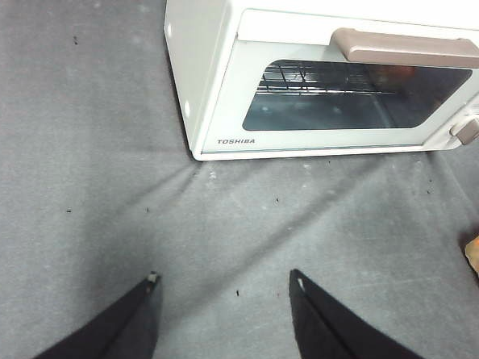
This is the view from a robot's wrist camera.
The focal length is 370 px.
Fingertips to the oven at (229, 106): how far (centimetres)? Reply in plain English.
The oven at (229, 106) sits 22.7 cm from the gripper's fingertips.
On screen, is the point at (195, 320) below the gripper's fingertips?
Yes.
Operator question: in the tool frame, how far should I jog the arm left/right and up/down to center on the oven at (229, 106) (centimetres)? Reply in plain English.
To line the gripper up with the oven at (229, 106) in its own frame, it should move 0.1 cm right and 3.1 cm up.
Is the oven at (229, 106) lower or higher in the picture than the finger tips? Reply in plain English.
In the picture, the oven at (229, 106) appears higher than the finger tips.
